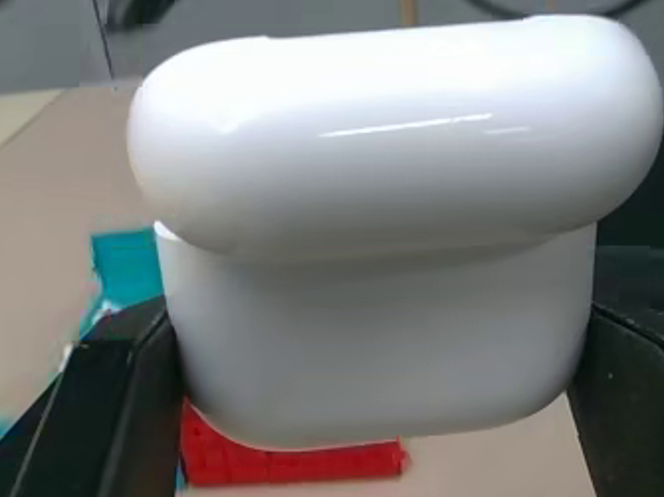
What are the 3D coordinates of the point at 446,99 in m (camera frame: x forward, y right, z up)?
(0.070, 0.010, 0.013)

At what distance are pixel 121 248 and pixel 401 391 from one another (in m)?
0.302

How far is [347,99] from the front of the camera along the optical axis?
70 millimetres

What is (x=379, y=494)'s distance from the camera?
0.793 feet

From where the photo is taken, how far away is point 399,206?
7.2 centimetres

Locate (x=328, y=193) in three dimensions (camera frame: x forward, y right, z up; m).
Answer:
(0.070, 0.000, 0.005)

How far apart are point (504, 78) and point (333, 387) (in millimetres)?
39

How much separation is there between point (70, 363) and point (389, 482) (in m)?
0.188

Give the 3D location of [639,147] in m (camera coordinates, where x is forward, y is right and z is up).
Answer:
(0.072, 0.028, 0.009)

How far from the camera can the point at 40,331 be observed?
355 mm

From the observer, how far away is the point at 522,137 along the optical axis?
7.0cm

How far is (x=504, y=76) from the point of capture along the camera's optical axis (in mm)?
70

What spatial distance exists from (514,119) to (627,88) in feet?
0.034

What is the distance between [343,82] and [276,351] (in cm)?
3.2

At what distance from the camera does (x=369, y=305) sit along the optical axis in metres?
0.085

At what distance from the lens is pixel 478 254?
8.4cm

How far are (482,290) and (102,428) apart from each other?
42mm

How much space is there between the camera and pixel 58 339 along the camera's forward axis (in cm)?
34.7
